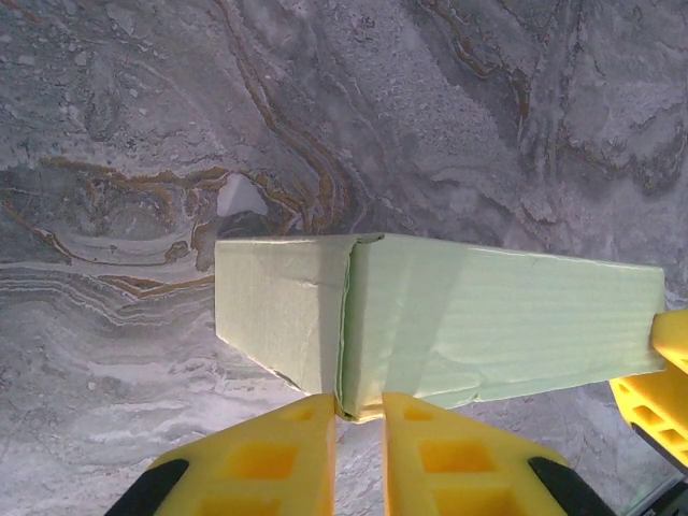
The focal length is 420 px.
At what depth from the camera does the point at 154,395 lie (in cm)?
16.3

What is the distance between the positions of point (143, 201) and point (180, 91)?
4.5 centimetres

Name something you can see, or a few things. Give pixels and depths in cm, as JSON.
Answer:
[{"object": "paper box", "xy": [452, 323], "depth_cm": 11.1}]

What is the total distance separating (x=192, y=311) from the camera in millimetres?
169

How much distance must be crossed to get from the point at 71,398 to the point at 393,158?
174mm

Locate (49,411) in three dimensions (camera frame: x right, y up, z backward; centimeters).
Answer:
(-10.4, -5.3, -14.5)

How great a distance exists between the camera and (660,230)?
0.39 meters

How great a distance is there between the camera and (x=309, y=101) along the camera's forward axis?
7.57 inches

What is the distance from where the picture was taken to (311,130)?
0.19 metres

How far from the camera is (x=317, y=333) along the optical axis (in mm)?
106

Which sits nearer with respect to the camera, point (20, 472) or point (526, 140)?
point (20, 472)

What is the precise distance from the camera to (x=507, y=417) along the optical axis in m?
0.28

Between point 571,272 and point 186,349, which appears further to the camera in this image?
point 186,349

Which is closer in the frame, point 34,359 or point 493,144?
point 34,359

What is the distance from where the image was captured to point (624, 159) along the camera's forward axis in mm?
347

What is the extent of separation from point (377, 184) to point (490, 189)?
0.283 feet

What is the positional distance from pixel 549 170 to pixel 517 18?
10.1 centimetres

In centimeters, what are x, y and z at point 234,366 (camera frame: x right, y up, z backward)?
(-4.9, -4.6, -18.0)
